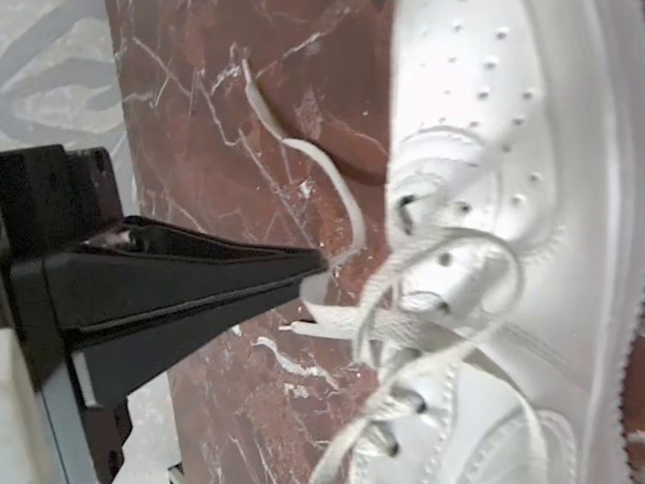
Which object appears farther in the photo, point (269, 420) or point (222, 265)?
point (269, 420)

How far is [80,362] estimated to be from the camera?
18.5cm

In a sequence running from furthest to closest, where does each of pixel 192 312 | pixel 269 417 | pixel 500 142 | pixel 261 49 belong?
pixel 269 417, pixel 261 49, pixel 192 312, pixel 500 142

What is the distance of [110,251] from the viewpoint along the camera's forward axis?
189 millimetres

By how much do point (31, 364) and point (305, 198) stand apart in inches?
7.96

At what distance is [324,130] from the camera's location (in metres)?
0.331

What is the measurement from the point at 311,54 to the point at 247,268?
0.555ft

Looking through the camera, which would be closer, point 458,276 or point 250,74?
point 458,276

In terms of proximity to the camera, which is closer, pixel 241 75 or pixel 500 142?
pixel 500 142

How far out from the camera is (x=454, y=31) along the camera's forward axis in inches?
6.23

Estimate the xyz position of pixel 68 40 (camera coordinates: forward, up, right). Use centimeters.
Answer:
(69.8, 20.5, -26.9)

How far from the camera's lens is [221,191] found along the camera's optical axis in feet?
1.560

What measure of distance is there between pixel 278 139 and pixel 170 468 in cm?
55.5

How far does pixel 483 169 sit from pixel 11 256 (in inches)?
5.63

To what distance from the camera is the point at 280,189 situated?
0.390m

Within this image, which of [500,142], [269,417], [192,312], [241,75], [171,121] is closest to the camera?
[500,142]

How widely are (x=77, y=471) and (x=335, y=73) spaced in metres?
0.208

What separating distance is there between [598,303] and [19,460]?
138 mm

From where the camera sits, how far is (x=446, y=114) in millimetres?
158

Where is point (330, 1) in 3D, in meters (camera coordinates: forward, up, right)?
(0.305, 0.114, 0.006)

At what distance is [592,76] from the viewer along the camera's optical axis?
148 mm

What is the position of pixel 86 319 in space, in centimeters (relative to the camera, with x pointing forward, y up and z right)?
(18.4, -2.1, -6.7)

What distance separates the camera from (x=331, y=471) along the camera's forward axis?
172mm
